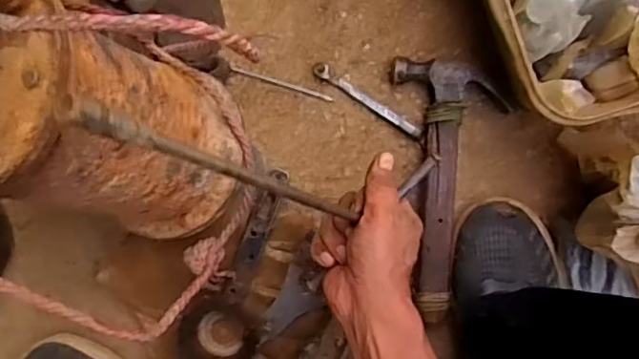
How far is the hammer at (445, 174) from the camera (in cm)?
57.8
